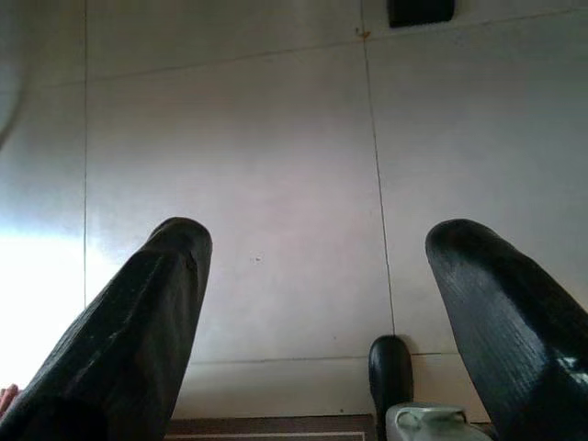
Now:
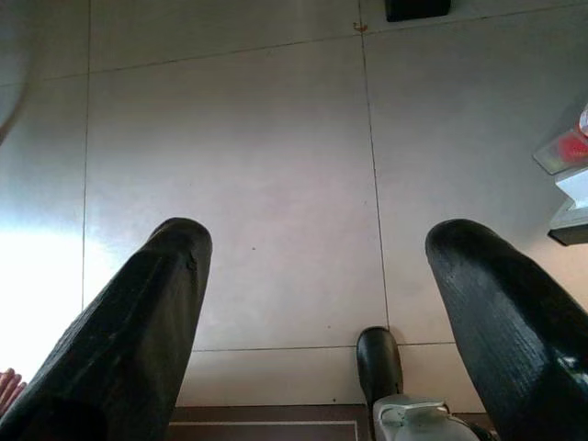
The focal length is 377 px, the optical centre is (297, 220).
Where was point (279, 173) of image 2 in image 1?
[283, 181]
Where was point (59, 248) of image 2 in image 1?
[59, 259]
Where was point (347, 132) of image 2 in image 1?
[351, 140]
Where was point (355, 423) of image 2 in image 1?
[362, 434]
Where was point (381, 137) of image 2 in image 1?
[385, 145]
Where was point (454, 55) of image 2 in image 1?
[457, 62]
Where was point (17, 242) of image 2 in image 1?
[16, 253]
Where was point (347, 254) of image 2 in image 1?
[352, 264]
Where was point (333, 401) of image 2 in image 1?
[341, 411]
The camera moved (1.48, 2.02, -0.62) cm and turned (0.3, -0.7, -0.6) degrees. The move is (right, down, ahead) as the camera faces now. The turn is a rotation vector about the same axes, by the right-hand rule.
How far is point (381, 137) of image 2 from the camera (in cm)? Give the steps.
Same point in image 1: (385, 145)
Lens distortion: small
Without the rotation = (385, 145) rotated by (-0.3, 0.7, 0.6) degrees = (391, 148)
Shift in y = 148 - 137 = 11 px
Pixels from centre = 148 - 220 = -72 px
Depth = (focal length * move down - pixels from centre * move ahead) / shift = (377 * 2.02 - (-72) * (-0.62)) / 11 = (761.54 - 44.64) / 11 = 716.9 / 11 = 65.2 cm
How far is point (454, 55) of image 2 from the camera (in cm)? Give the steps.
Same point in image 1: (457, 62)
Lens distortion: small
Without the rotation = (457, 62) rotated by (-0.3, 0.7, 0.6) degrees = (464, 65)
Shift in x = 464 - 454 = 10 px
Pixels from centre = 464 - 297 = 167 px
Depth = (focal length * move right - pixels from centre * move ahead) / shift = (377 * 1.48 - 167 * (-0.62)) / 10 = (557.96 - (-103.54)) / 10 = 661.5 / 10 = 66.2 cm
